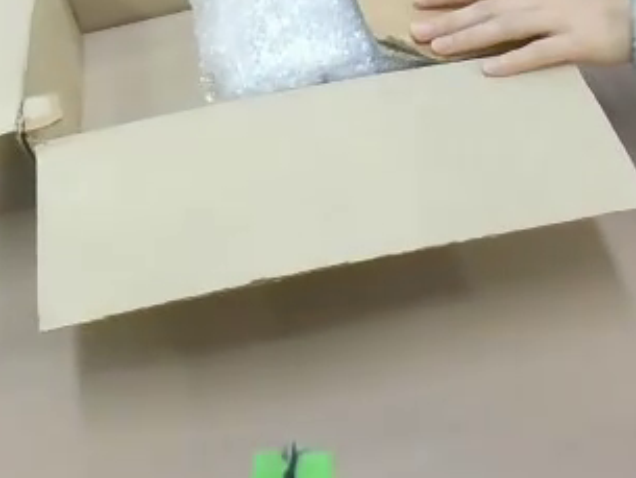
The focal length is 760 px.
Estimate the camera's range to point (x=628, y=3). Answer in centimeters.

44.4 centimeters

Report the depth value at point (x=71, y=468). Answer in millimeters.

404 millimeters

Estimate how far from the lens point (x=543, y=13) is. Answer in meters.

0.447 meters

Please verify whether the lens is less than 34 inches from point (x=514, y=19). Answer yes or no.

Yes

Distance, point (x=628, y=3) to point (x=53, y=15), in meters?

0.435 meters

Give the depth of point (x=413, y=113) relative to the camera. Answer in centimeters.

42.2 centimeters

